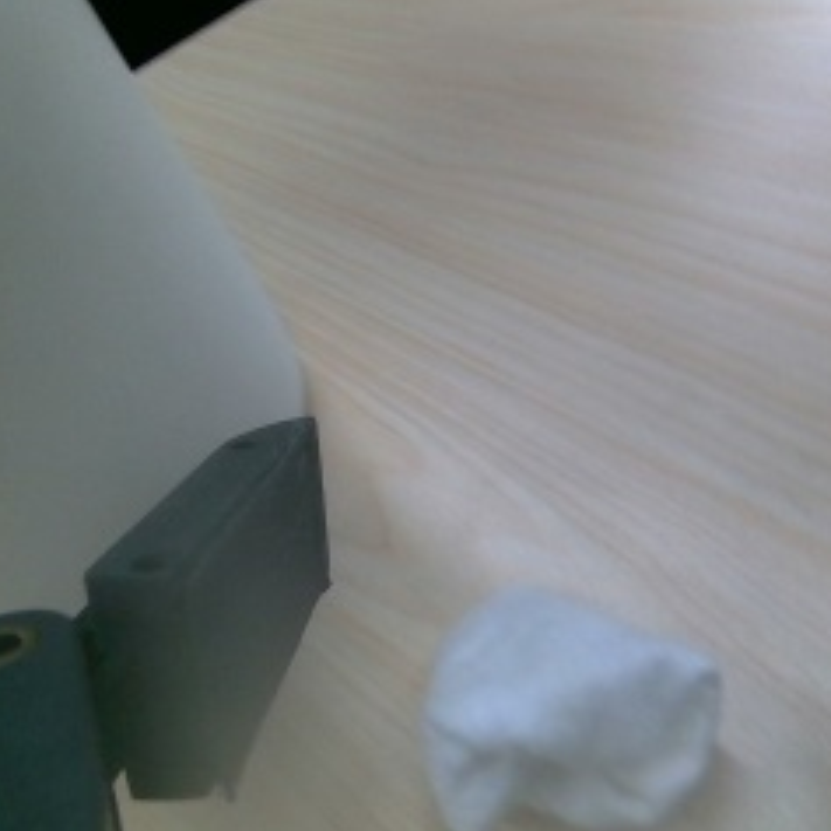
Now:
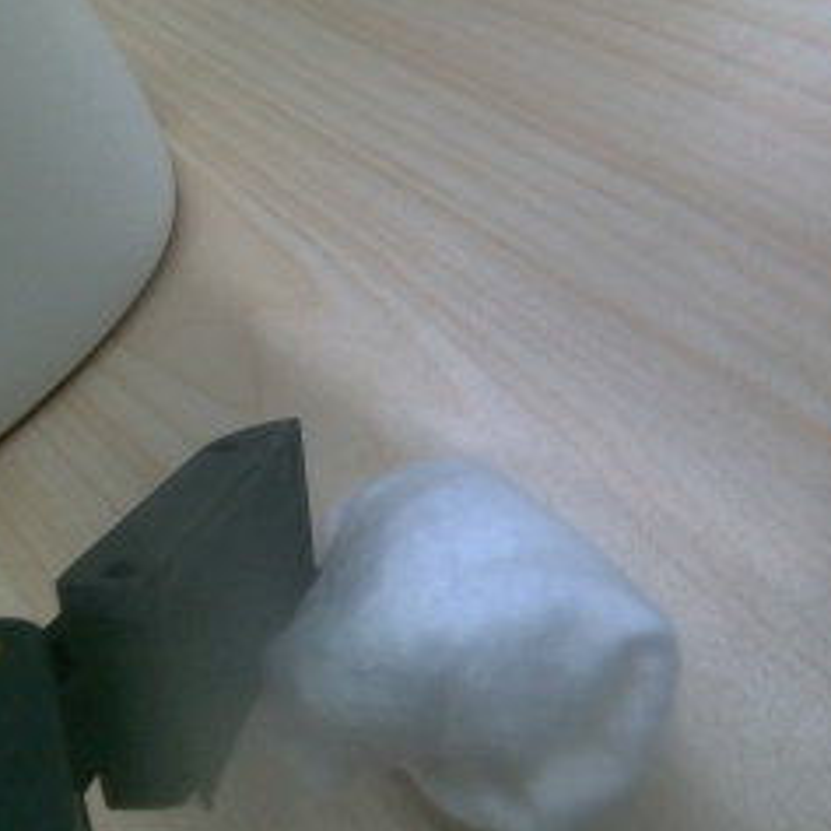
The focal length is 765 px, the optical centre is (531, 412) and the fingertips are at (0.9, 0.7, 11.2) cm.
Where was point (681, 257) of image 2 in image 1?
[691, 413]
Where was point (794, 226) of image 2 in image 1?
[772, 384]
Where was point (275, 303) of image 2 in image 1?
[390, 469]
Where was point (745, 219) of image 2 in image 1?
[735, 381]
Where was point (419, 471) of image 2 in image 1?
[516, 589]
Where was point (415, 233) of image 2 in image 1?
[488, 407]
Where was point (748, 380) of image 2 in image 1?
[747, 502]
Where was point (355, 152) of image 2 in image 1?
[436, 347]
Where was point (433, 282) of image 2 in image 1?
[506, 444]
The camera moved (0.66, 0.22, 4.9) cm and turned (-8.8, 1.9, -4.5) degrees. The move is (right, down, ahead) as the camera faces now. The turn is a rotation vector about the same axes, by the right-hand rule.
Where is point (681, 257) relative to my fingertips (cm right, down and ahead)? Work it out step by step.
In image 1: (691, 413)
Lens distortion: small
Corrected for the turn = (691, 413) rotated by (8.8, -1.9, 4.5) degrees = (670, 307)
Shift in y = 307 - 257 = 50 px
Pixels from centre = 307 - 412 = -105 px
Depth = (focal length * move down - pixels from centre * move ahead) / shift = (765 * 0.22 - (-105) * 4.9) / 50 = (168.3 - (-514.5)) / 50 = 682.8 / 50 = 13.7 cm
Right of the camera = (x - centre x) * depth / focal length = (681 - 531) * 13.7 / 765 = 2.7 cm
Down from the camera = (y - centre y) * depth / focal length = (257 - 412) * 13.7 / 765 = -2.8 cm
Offset = (right, down, depth) - fingertips = (2.7, -2.8, 13.7) - (0.9, 0.7, 11.2) = (1.8, -3.5, 2.5) cm
Between the fingers? no
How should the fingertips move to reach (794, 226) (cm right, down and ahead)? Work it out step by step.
In image 1: (772, 384)
Lens distortion: small
Corrected for the turn = (772, 384) rotated by (8.8, -1.9, 4.5) degrees = (754, 284)
Shift in y = 284 - 226 = 58 px
Pixels from centre = 284 - 412 = -128 px
Depth = (focal length * move down - pixels from centre * move ahead) / shift = (765 * 0.22 - (-128) * 4.9) / 58 = (168.3 - (-627.2)) / 58 = 795.5 / 58 = 13.7 cm
Right of the camera = (x - centre x) * depth / focal length = (794 - 531) * 13.7 / 765 = 4.7 cm
Down from the camera = (y - centre y) * depth / focal length = (226 - 412) * 13.7 / 765 = -3.3 cm
Offset = (right, down, depth) - fingertips = (4.7, -3.3, 13.7) - (0.9, 0.7, 11.2) = (3.8, -4.0, 2.5) cm
Between the fingers? no
